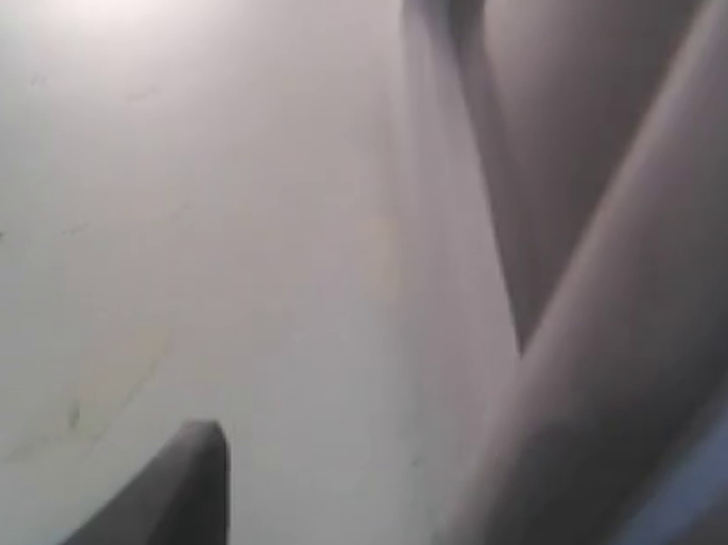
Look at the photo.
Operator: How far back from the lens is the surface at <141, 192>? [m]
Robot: Depth: 0.362 m.
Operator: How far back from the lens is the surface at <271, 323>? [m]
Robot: Depth: 0.323 m.
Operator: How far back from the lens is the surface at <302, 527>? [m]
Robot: Depth: 0.271 m.
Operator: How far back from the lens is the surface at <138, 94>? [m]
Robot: Depth: 0.407 m.
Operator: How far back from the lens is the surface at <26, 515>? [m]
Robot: Depth: 0.262 m.
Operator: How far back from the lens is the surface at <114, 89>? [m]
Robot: Depth: 0.407 m.
